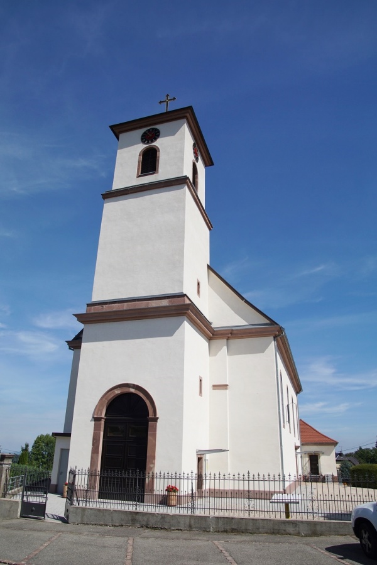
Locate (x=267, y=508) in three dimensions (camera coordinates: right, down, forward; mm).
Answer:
(2698, 7679, 14155)

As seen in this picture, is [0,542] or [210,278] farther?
[210,278]

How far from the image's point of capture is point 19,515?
12615 mm

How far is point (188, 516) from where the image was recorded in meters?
11.3

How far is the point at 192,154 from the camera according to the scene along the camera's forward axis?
22.3 m

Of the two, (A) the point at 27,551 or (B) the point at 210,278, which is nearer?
(A) the point at 27,551

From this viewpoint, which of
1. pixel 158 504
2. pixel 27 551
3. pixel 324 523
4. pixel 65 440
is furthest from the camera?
pixel 65 440

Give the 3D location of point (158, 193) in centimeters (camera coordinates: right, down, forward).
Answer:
(-143, -427, 1995)

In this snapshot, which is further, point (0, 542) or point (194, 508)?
point (194, 508)

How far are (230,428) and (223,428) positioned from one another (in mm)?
337

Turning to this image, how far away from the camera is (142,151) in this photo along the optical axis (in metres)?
21.7

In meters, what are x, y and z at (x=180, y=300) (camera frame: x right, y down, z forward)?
(-0.32, 0.72, 16.98)

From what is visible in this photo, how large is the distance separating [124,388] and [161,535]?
6.32m

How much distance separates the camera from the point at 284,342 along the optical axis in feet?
73.0

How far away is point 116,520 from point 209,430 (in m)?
7.66

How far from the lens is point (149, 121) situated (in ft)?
72.5

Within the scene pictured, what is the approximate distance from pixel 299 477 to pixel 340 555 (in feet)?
68.0

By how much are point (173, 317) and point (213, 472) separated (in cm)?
705

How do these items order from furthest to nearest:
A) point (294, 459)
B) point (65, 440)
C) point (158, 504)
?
point (294, 459) → point (65, 440) → point (158, 504)

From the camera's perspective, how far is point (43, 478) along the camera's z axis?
17303mm

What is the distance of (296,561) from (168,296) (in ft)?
34.5

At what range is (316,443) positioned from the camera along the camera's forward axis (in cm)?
3823

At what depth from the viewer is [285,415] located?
75.3ft
